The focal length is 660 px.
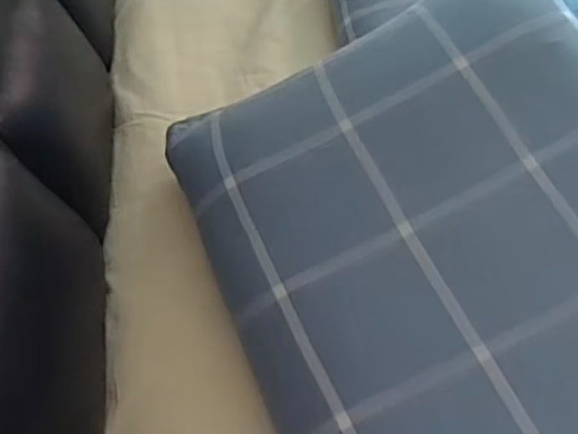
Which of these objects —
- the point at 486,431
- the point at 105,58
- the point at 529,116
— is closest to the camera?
the point at 486,431

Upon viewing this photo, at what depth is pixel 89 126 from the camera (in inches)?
29.55

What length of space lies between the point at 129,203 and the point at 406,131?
0.312 meters

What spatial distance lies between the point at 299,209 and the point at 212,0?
454 millimetres

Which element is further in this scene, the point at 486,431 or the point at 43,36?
the point at 43,36

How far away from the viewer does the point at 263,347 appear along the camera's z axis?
1.909 ft

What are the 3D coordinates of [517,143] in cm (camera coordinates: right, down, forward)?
(20.1, -6.4, 55.2)

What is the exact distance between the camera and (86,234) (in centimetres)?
67.9

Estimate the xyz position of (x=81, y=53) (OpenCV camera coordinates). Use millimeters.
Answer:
(-228, -186, 765)

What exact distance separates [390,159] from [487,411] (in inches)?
8.80

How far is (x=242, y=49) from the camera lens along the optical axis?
879mm

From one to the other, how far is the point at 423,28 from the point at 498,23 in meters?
0.072

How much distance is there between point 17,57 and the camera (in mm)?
644

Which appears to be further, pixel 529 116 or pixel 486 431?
pixel 529 116

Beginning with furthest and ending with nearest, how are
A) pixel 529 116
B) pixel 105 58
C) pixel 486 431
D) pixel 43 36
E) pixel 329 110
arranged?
pixel 105 58, pixel 43 36, pixel 329 110, pixel 529 116, pixel 486 431

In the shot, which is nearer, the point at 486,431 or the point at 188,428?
the point at 486,431

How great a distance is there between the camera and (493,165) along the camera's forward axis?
555mm

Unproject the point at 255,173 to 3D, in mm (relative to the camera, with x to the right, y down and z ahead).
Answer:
(-28, -41, 617)

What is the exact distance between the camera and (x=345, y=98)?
613 mm

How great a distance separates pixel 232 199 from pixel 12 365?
215 millimetres

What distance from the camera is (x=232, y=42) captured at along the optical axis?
883 mm

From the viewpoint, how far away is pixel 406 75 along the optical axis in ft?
1.978

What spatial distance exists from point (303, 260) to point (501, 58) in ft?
0.845
